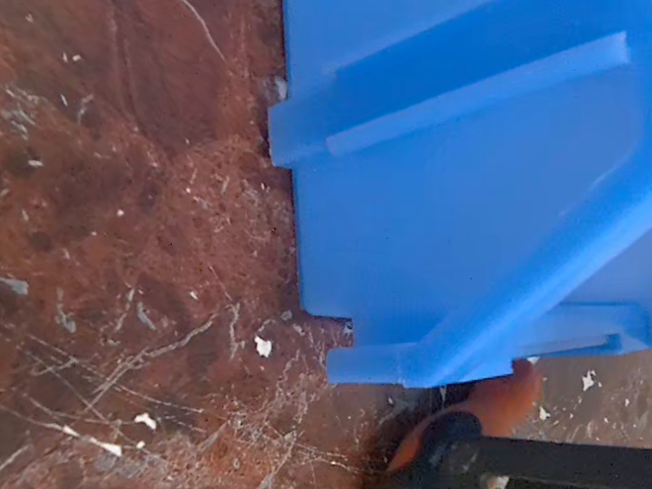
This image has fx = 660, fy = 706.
What depth does the camera see the surface at <306, 158> at?

188 mm

I need to know: is the surface at <438, 443> over 280 mm from the camera? (Y/N)

N

What depth would a depth sensor at the camera report for the surface at <3, 52>?

148 mm

Quick one: depth of the surface at <556, 423>?

313 mm

